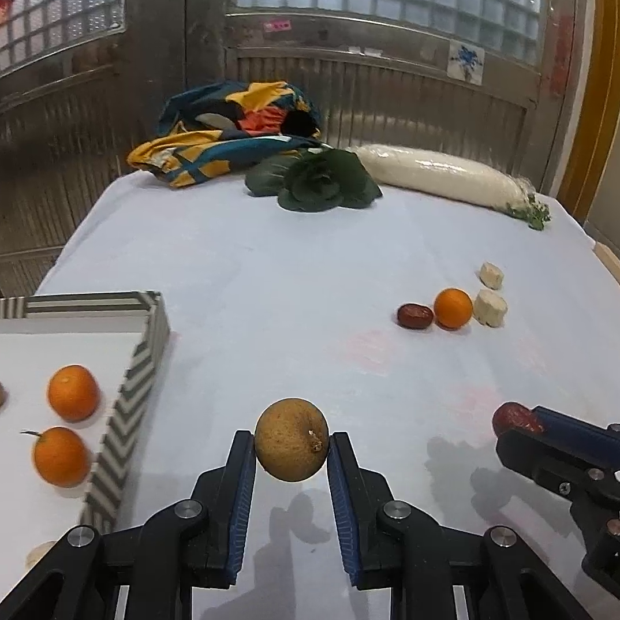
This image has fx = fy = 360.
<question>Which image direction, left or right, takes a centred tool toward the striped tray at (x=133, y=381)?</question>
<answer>Left</answer>
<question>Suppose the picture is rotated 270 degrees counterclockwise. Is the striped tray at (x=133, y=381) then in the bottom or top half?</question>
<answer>Top</answer>
